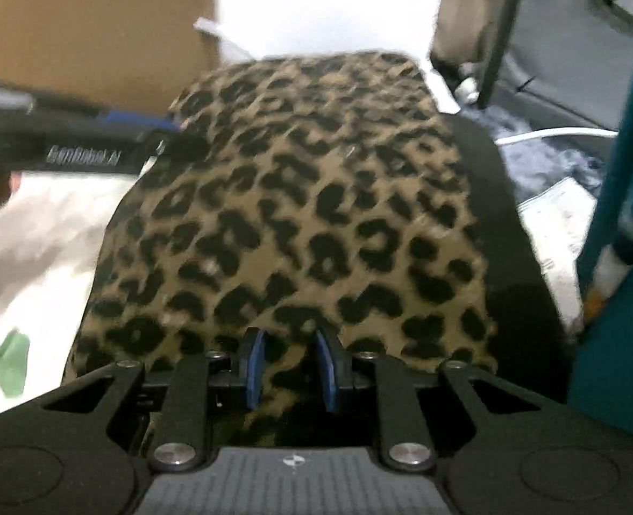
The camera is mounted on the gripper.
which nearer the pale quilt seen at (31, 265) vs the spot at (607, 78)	The pale quilt seen at (31, 265)
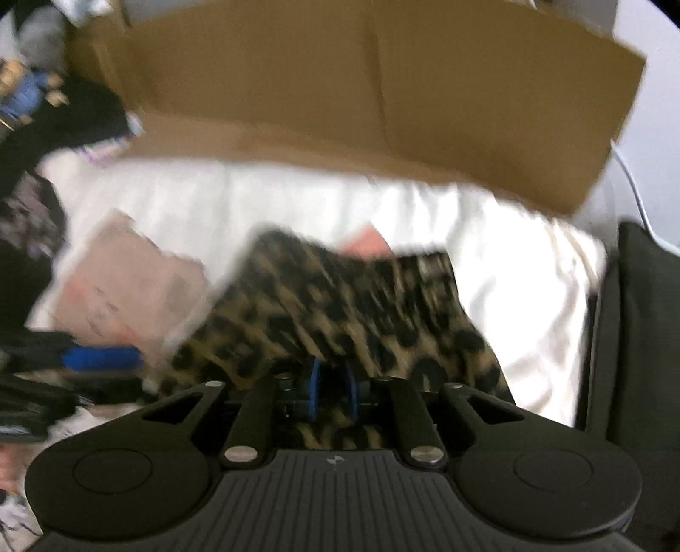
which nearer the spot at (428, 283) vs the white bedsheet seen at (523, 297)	The spot at (428, 283)
